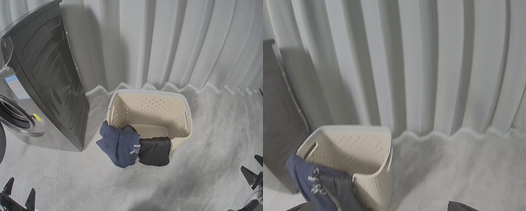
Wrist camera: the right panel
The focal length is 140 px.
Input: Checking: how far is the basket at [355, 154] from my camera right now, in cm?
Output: Its depth is about 69 cm.
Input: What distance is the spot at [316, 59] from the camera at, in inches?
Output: About 30 in from the camera.
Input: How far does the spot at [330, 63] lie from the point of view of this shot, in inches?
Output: Estimated at 33 in.
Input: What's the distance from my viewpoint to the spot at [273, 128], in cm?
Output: The spot at [273, 128] sits about 56 cm away.
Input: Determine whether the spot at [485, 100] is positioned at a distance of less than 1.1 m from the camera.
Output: Yes
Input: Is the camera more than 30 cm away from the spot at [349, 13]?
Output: Yes
